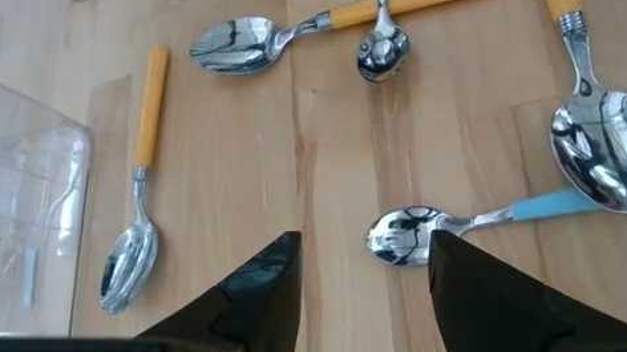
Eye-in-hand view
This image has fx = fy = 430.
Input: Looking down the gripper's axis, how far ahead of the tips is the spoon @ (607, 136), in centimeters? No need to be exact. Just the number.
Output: 7
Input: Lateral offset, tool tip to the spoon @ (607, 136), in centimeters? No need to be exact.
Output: right: 11
